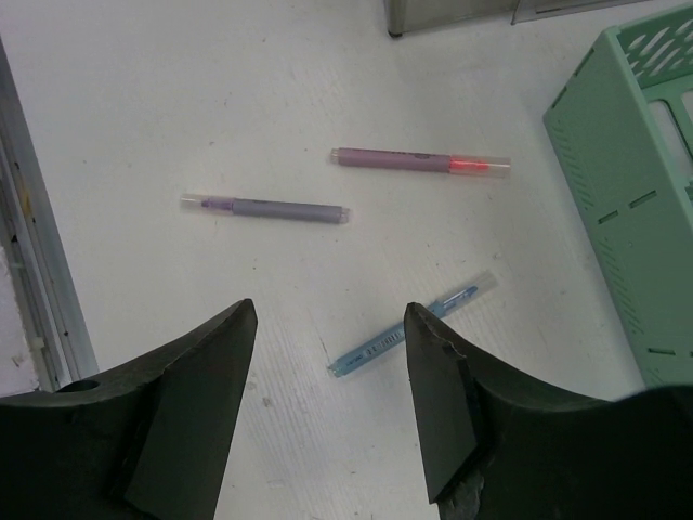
1. If the purple pen at pixel (265, 207) tows the blue pen at pixel (380, 343) behind it, which way is the pair heading in the image, right or left?
left
2. If the blue pen at pixel (380, 343) were turned to face the purple pen at pixel (265, 207), would it be facing to the right or left in the photo?
left
